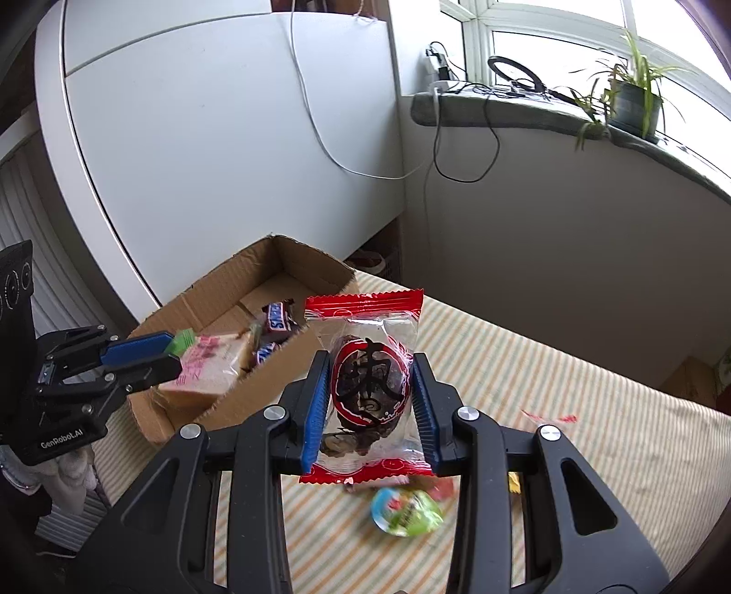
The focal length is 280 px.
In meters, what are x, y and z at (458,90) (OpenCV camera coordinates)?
(0.208, -0.454, 0.504)

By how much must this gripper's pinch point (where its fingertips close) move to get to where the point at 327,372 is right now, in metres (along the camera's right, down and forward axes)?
(-0.016, -0.004, -0.024)

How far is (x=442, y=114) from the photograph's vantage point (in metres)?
0.52

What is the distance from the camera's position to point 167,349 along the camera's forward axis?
14.9cm

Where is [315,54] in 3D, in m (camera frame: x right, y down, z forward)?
(-0.088, -0.396, 0.348)

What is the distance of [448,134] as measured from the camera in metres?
0.54

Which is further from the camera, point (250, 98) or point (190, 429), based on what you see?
point (250, 98)

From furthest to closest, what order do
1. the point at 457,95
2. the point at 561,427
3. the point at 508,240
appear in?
1. the point at 508,240
2. the point at 457,95
3. the point at 561,427

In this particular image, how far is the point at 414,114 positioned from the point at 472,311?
1.857ft

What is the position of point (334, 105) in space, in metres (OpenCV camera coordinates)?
(-0.059, -0.333, 0.433)

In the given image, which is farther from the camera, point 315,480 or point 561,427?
point 561,427

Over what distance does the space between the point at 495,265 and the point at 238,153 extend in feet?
2.00

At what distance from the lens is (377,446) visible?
3.89 inches

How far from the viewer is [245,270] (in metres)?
0.35

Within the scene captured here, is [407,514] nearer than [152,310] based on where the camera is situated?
Yes

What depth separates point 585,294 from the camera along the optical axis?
51.8 cm

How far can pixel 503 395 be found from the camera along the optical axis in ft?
0.73

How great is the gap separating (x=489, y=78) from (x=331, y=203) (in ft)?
3.38

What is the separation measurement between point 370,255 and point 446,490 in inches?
26.91

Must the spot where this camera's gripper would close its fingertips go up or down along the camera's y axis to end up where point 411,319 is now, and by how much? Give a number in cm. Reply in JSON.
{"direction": "up", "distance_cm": 2.3}

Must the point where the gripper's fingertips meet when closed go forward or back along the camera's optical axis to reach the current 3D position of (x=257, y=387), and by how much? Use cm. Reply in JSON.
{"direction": "forward", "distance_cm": 8.5}

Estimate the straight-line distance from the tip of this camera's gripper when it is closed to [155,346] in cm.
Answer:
14.5

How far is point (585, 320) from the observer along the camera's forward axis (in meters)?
0.55

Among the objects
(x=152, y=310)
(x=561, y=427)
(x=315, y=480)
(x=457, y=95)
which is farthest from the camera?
(x=457, y=95)

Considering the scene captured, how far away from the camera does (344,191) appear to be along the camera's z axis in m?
0.54

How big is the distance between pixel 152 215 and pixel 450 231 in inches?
25.11

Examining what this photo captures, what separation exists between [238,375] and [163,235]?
21.9 cm
